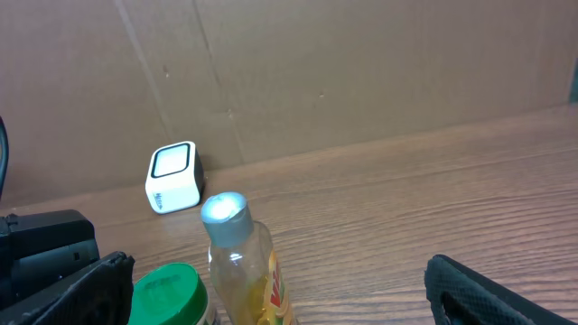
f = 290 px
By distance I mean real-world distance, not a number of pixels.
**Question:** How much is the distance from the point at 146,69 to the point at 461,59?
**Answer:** 0.61 meters

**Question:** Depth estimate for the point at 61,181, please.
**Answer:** 0.72 meters

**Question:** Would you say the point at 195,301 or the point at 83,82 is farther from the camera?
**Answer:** the point at 83,82

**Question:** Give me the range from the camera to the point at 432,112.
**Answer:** 0.59 meters

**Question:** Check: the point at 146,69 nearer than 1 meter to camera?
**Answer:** yes

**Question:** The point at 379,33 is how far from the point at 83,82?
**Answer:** 0.60 meters

